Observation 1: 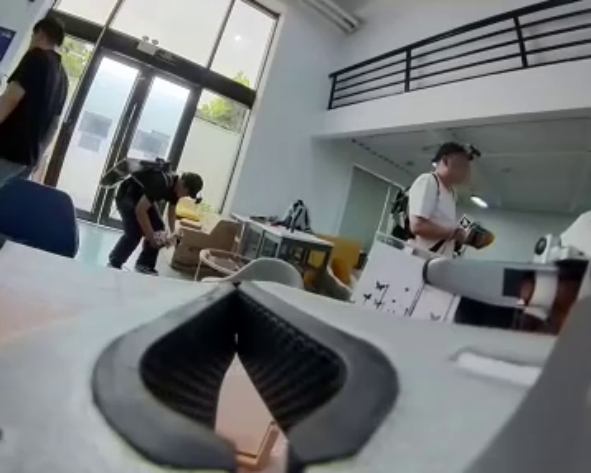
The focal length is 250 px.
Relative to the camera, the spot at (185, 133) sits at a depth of 3.20 m.
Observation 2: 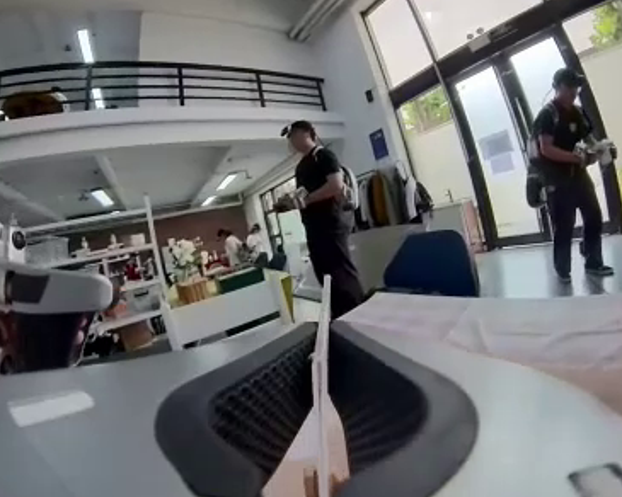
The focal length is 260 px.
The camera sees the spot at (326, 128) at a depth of 4.13 m.
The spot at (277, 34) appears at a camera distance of 4.01 m.
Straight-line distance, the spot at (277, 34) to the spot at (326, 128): 2.34 m.
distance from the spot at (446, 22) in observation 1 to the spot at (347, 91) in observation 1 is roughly 1.93 m
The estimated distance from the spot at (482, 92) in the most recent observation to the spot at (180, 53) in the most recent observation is 4.56 m.
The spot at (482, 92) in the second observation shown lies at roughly 2.54 m from the camera.
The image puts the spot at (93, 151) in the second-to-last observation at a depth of 2.55 m.
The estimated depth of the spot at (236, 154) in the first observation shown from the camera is 3.81 m.
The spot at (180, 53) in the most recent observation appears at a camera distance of 3.12 m.
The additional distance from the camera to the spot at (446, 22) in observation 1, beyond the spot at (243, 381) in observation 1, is 2.13 m.
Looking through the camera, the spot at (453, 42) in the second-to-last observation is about 2.57 m away.
